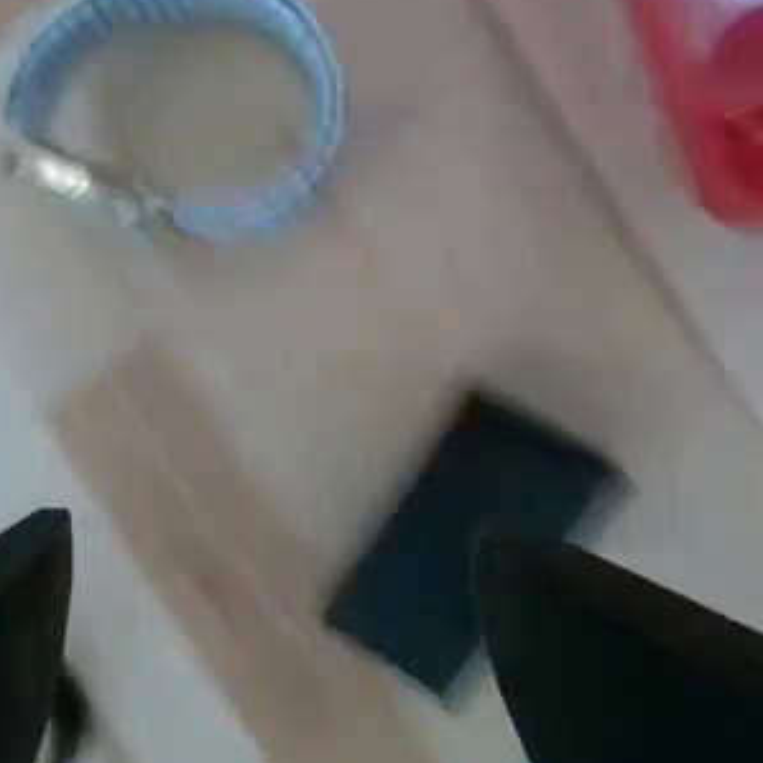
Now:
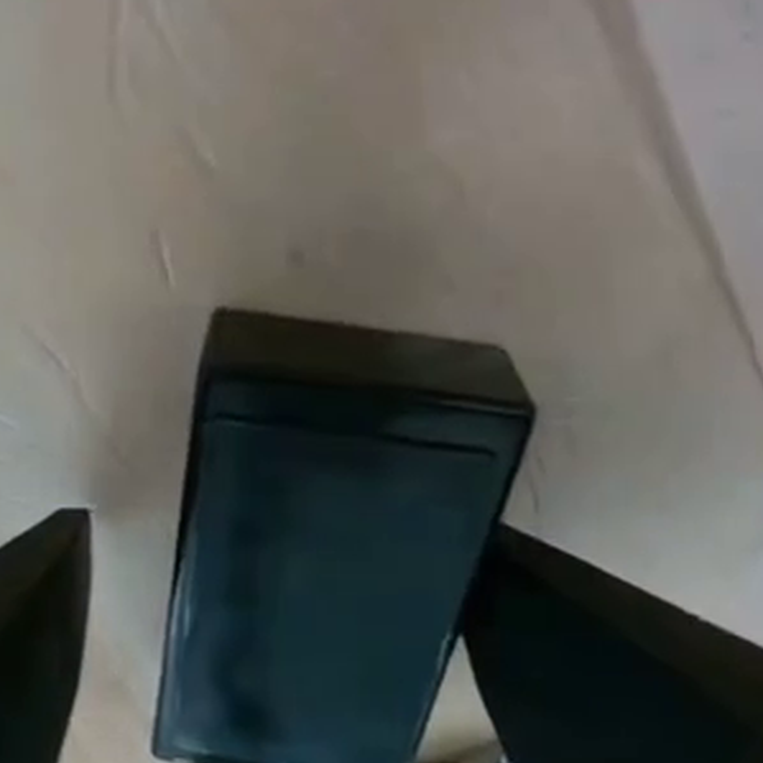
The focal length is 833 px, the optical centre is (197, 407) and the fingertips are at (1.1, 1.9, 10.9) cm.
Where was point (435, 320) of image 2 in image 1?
[580, 421]
